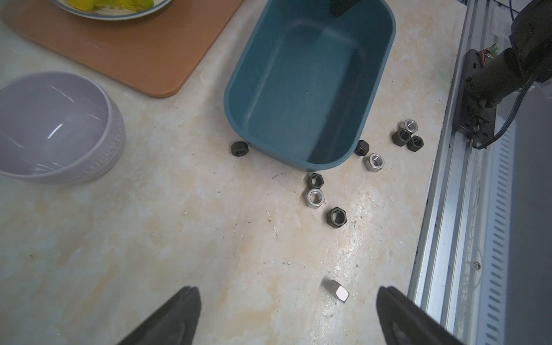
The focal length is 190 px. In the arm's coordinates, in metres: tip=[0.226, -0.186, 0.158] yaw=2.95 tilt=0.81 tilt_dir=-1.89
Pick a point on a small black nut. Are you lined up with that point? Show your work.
Small black nut: at (240, 149)
Spot straight below the gripper: (267, 269)
Offset right in the picture ≈ -0.039 m
Offset up in the picture ≈ 0.140 m
Picture right, in the arm's axes = (cos(yaw), sin(yaw)) = (cos(2.95), sin(2.95)) = (-0.982, 0.190)
Picture up, in the arm's axes = (-sin(yaw), cos(yaw)) = (-0.190, -0.982)
Move = offset right × picture right + offset up × picture up = -0.039 × (-0.982, 0.190) + 0.140 × (-0.190, -0.982) = (0.012, -0.145) m
Goal = tip + move = (0.226, -0.186) + (0.012, -0.145) = (0.238, -0.331) m
Length of the move = √(0.012² + (-0.145)²) = 0.145 m
Lined up (within 0.02 m)? 0.145 ≥ 0.02, so no
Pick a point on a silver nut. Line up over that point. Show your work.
Silver nut: at (315, 195)
Spot straight below the gripper: (267, 269)
Offset right in the picture ≈ 0.065 m
Offset up in the picture ≈ 0.087 m
Picture right, in the arm's axes = (cos(yaw), sin(yaw)) = (cos(2.95), sin(2.95)) = (-0.982, 0.190)
Picture up, in the arm's axes = (-sin(yaw), cos(yaw)) = (-0.190, -0.982)
Move = offset right × picture right + offset up × picture up = 0.065 × (-0.982, 0.190) + 0.087 × (-0.190, -0.982) = (-0.080, -0.073) m
Goal = tip + move = (0.226, -0.186) + (-0.080, -0.073) = (0.146, -0.259) m
Length of the move = √((-0.080)² + (-0.073)²) = 0.108 m
Lined up before the move (within 0.02 m)? 0.108 ≥ 0.02, so no
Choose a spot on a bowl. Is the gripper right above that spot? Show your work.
Bowl: at (62, 125)
Spot straight below the gripper: (267, 269)
Offset right in the picture ≈ -0.239 m
Offset up in the picture ≈ 0.148 m
Picture right, in the arm's axes = (cos(yaw), sin(yaw)) = (cos(2.95), sin(2.95)) = (-0.982, 0.190)
Picture up, in the arm's axes = (-sin(yaw), cos(yaw)) = (-0.190, -0.982)
Move = offset right × picture right + offset up × picture up = -0.239 × (-0.982, 0.190) + 0.148 × (-0.190, -0.982) = (0.207, -0.191) m
Goal = tip + move = (0.226, -0.186) + (0.207, -0.191) = (0.433, -0.377) m
Length of the move = √(0.207² + (-0.191)²) = 0.282 m
Lined up (within 0.02 m)? 0.282 ≥ 0.02, so no
